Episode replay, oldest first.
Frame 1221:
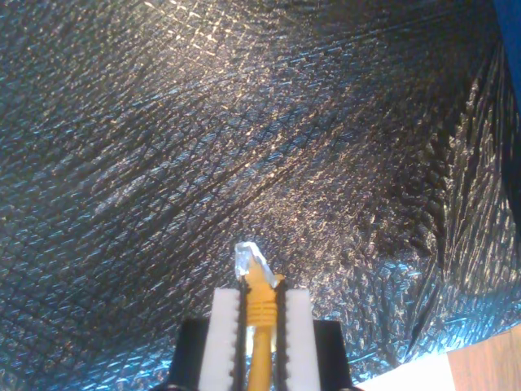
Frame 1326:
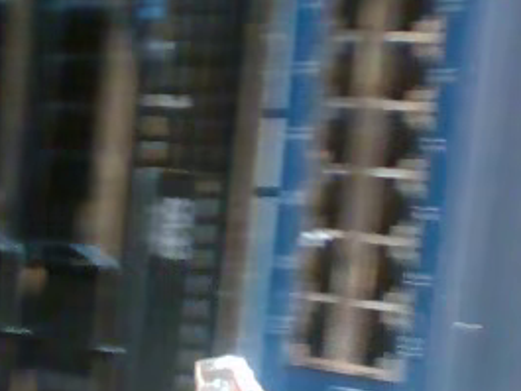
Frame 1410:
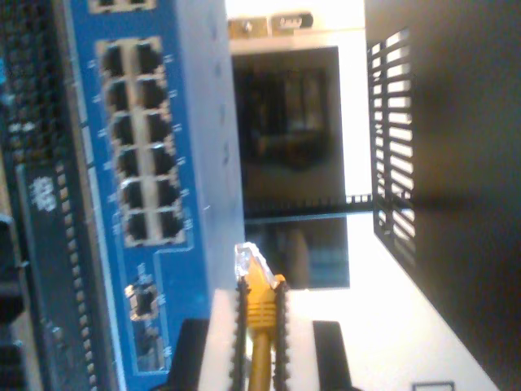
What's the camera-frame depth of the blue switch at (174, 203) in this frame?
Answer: 21.7 centimeters.
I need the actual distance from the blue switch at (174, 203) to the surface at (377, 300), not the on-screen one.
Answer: 298.0 centimeters.
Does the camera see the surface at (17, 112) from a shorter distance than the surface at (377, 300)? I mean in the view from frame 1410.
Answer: Yes.
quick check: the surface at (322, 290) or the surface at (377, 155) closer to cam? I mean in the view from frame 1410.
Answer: The surface at (377, 155).
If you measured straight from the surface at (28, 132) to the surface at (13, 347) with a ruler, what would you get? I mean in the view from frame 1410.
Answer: 9.1 centimeters.
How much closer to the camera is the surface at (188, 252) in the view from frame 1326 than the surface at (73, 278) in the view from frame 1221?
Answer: 5.6 centimeters.
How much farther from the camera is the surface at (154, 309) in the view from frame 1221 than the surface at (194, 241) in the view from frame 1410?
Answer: 10.3 centimeters.
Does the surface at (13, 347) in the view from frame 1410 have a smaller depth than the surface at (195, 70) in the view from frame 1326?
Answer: Yes.
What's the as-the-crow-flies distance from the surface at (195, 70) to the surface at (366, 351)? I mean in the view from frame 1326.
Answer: 7.1 centimeters.
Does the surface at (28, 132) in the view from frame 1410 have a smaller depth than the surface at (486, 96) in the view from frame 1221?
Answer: Yes.
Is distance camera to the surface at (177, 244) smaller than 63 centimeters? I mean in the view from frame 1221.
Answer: Yes.
